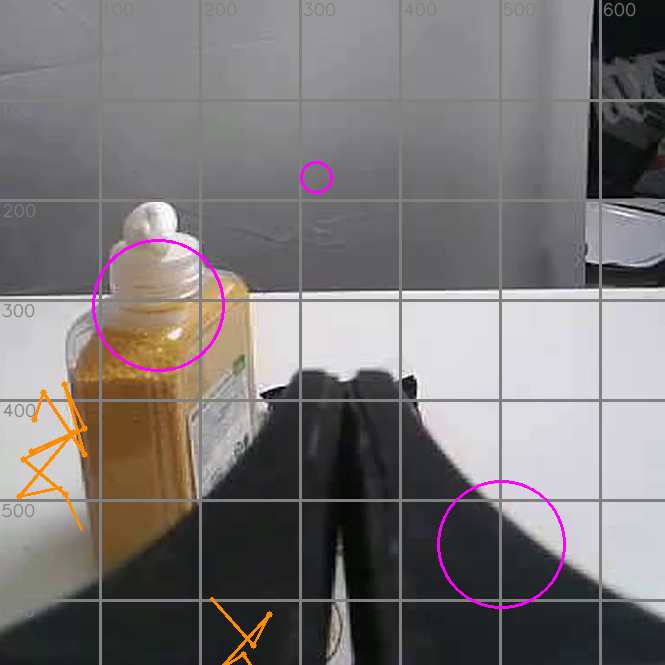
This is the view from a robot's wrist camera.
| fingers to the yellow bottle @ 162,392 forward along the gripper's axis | 8.7 inches |
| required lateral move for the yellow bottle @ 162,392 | Left |
